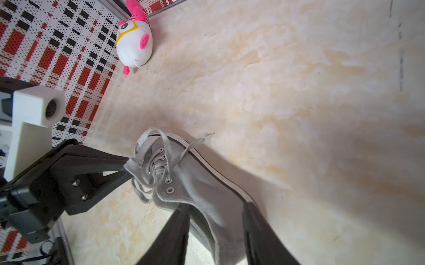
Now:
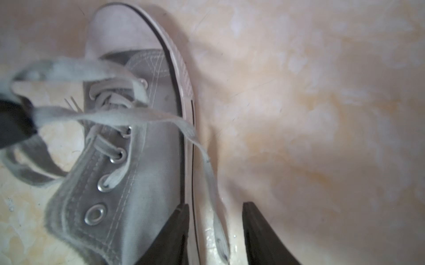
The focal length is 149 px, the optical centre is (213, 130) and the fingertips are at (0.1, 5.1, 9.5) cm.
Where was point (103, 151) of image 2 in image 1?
[159, 172]
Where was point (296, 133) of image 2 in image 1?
[255, 145]
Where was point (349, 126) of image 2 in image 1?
[285, 132]
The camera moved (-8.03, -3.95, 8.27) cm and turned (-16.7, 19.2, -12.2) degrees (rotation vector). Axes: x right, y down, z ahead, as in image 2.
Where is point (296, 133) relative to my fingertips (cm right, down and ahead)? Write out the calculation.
Match in image 1: (255, 145)
Lens distortion: small
Corrected for the turn = (255, 145) rotated by (16.7, -19.2, 12.2) degrees = (205, 104)
Shift in x = 205 − 296 = -91 px
Pixels from centre = 205 − 213 = -8 px
Depth = (focal length × move right − pixels from centre × move ahead) / shift = (149 × (-8.03) − (-8) × 8.27) / (-91) = (-1196.47 − (-66.16)) / (-91) = -1130.31 / (-91) = 12.4 cm
Right of the camera = (x − centre x) × depth / focal length = (296 − 213) × 12.4 / 149 = 6.9 cm
Down from the camera = (y − centre y) × depth / focal length = (133 − 130) × 12.4 / 149 = 0.2 cm
From the fingertips = (right, down, depth) − fingertips = (6.9, 0.2, 12.4) − (0.1, 5.1, 9.5) = (6.8, -4.9, 2.9) cm
Would closing now pinch that exact spot? no
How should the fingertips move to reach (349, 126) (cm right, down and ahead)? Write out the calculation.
Match in image 1: (285, 132)
Lens distortion: small
Corrected for the turn = (285, 132) rotated by (16.7, -19.2, 12.2) degrees = (234, 99)
Shift in x = 234 − 349 = -115 px
Pixels from centre = 234 − 213 = 21 px
Depth = (focal length × move right − pixels from centre × move ahead) / shift = (149 × (-8.03) − 21 × 8.27) / (-115) = (-1196.47 − 173.67) / (-115) = -1370.14 / (-115) = 11.9 cm
Right of the camera = (x − centre x) × depth / focal length = (349 − 213) × 11.9 / 149 = 10.9 cm
Down from the camera = (y − centre y) × depth / focal length = (126 − 130) × 11.9 / 149 = -0.3 cm
From the fingertips = (right, down, depth) − fingertips = (10.9, -0.3, 11.9) − (0.1, 5.1, 9.5) = (10.8, -5.4, 2.4) cm
Would closing now pinch that exact spot? no
